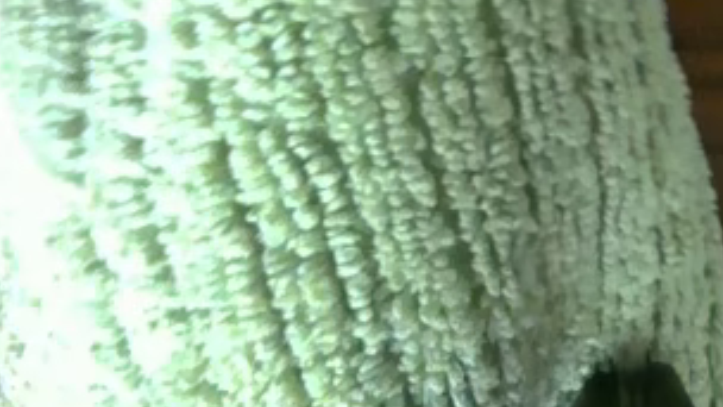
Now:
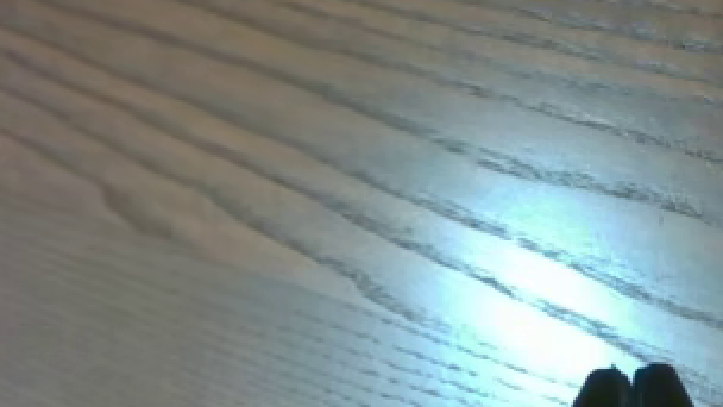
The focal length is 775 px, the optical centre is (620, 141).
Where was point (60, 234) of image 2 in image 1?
out of view
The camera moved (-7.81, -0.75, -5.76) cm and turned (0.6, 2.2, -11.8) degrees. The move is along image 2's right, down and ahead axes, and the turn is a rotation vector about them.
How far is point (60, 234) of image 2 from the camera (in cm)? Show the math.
In image 1: out of view, so can't triangulate
Depth ≈ 24.7 cm
